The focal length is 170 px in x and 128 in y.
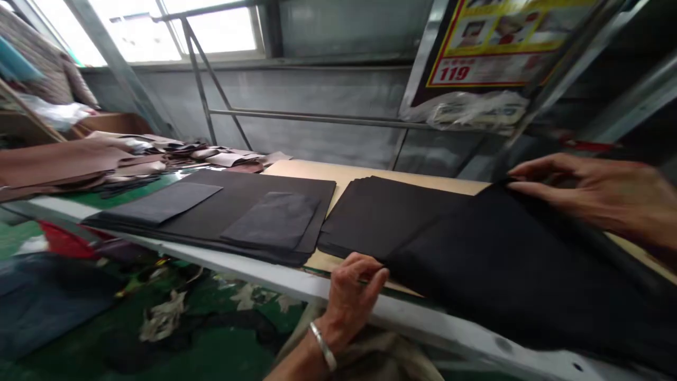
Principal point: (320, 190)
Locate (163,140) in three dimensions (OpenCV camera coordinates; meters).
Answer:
(-0.940, -0.400, 1.018)

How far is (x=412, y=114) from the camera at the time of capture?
842mm

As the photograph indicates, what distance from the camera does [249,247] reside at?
37.0 cm

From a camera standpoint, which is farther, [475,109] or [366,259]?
[475,109]

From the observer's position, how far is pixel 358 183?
0.653 metres

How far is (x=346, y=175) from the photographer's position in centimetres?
72.1

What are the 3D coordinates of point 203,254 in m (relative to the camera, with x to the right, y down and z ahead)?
(-0.250, 0.181, 0.362)

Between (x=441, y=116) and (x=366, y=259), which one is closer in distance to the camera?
(x=366, y=259)

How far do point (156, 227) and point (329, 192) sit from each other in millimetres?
482

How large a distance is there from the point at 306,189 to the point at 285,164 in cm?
29.0

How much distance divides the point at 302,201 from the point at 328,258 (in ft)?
0.759

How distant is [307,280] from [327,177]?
19.24 inches

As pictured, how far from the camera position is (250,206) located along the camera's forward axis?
0.491 metres

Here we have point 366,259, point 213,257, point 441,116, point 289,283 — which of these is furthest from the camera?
point 441,116

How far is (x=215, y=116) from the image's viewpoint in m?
1.933

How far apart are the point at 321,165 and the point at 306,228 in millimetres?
497

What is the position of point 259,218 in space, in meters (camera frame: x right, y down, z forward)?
(-0.160, 0.095, 0.445)

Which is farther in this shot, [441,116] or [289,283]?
[441,116]

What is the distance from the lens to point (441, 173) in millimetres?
1496

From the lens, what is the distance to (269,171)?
2.483ft

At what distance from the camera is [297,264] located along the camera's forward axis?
0.348 m

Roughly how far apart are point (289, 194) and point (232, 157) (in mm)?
534

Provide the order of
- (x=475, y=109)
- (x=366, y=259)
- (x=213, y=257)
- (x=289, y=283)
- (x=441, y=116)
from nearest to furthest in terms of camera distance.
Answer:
(x=366, y=259)
(x=289, y=283)
(x=213, y=257)
(x=475, y=109)
(x=441, y=116)
